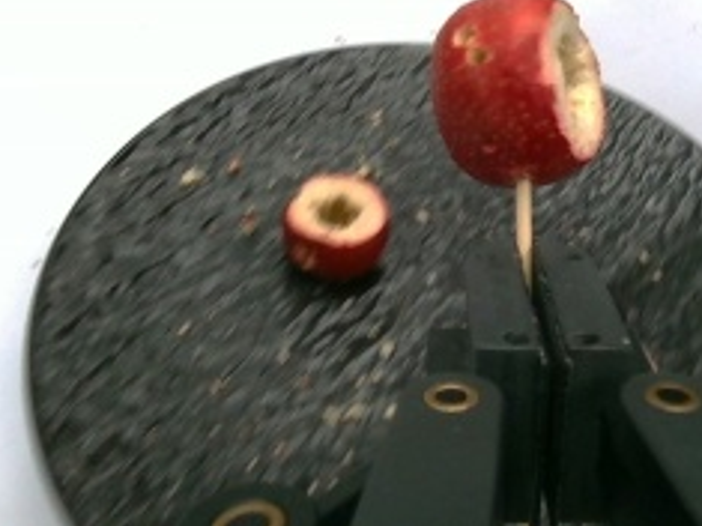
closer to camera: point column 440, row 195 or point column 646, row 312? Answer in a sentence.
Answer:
Point column 646, row 312 is the nearer one.
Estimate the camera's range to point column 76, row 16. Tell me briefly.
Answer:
Approximately 28.2 centimetres.
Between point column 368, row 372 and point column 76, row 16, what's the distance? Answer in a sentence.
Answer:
It comes to 20.5 centimetres.
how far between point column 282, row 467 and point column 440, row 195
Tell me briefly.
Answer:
Around 10.1 centimetres, point to point.
